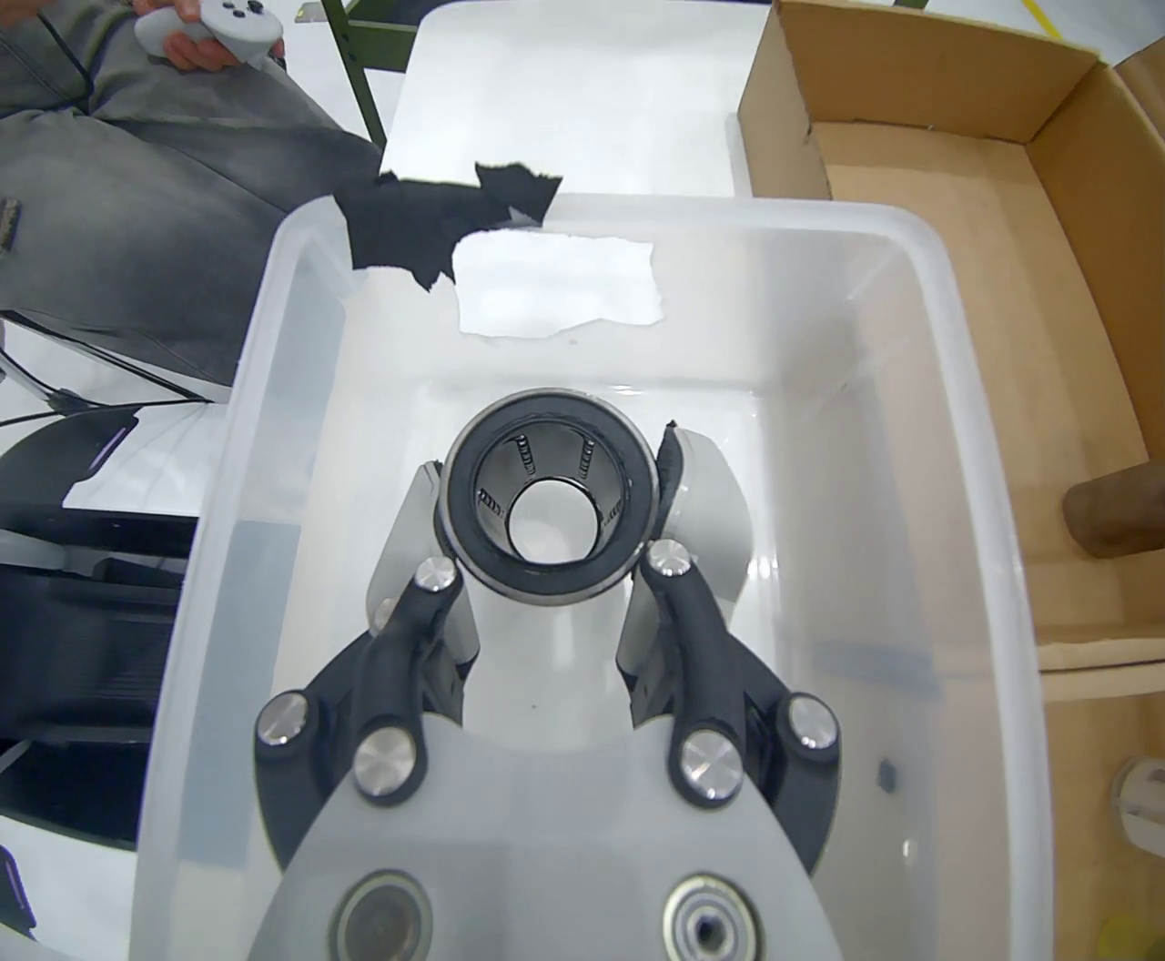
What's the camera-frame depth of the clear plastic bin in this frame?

around 16.4 centimeters

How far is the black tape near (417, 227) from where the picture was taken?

around 13.2 centimeters

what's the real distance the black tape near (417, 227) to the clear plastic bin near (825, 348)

around 15.3 centimeters

